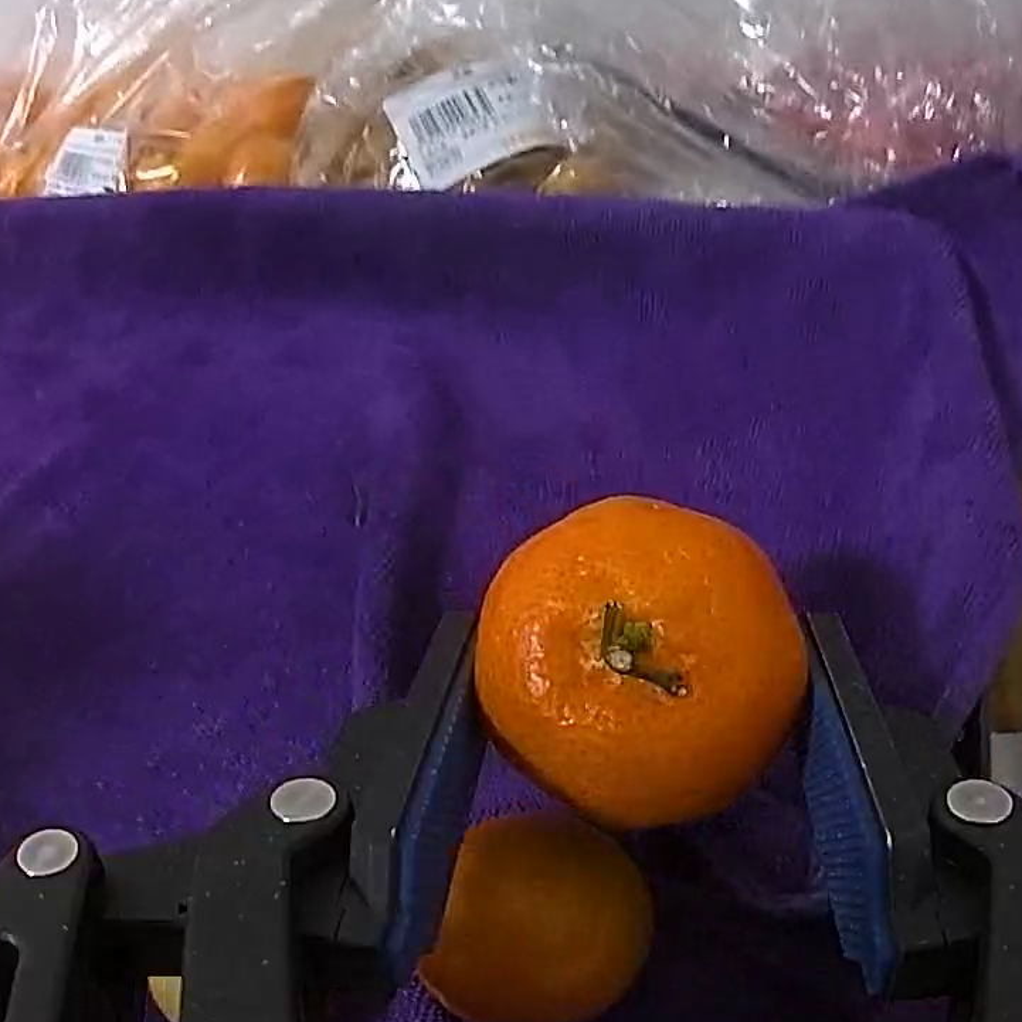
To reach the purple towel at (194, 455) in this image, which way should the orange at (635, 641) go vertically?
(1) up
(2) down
1
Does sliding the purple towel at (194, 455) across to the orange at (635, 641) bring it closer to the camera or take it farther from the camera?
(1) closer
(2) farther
1
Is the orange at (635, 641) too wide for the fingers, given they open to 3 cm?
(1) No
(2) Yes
2
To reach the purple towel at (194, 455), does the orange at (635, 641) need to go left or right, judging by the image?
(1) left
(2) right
1
